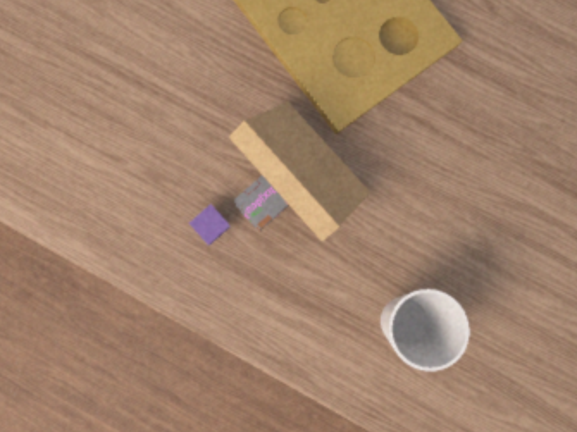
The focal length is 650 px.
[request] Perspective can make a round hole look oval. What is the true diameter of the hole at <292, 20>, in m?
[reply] approximately 0.036 metres
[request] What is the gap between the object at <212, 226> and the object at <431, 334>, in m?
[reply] approximately 0.199 metres
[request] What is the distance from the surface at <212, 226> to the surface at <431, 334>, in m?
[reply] approximately 0.279 metres
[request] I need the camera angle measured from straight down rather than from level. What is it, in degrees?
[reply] approximately 6 degrees
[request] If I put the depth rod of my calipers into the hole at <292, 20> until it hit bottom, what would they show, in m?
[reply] approximately 0.008 metres
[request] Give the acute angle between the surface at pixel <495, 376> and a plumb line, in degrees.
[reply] approximately 90 degrees
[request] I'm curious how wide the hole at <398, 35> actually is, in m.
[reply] approximately 0.048 metres
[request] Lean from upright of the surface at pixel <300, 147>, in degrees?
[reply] approximately 35 degrees
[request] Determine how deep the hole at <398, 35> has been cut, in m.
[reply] approximately 0.020 metres
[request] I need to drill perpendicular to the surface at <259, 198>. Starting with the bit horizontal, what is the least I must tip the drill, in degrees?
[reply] approximately 90 degrees
